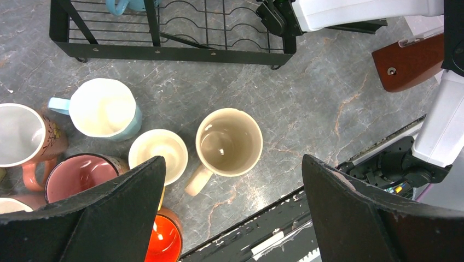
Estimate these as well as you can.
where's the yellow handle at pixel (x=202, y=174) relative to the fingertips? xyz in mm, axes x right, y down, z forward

[-43, 39, 167]

